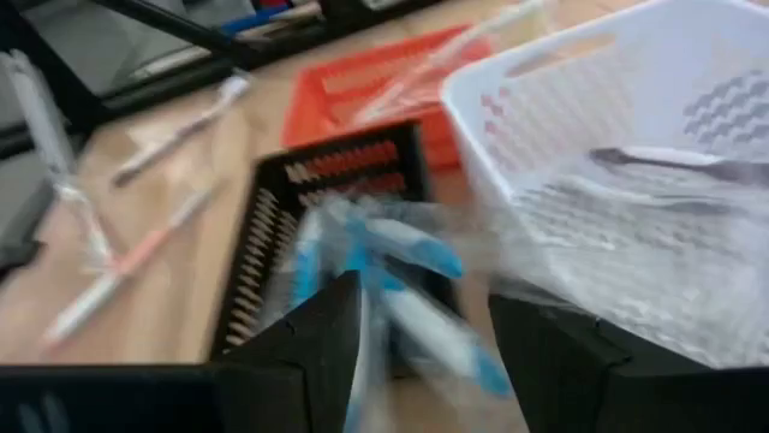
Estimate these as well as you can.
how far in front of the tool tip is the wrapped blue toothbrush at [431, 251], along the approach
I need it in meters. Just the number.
0.048
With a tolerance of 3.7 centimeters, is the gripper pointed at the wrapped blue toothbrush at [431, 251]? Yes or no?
Yes.
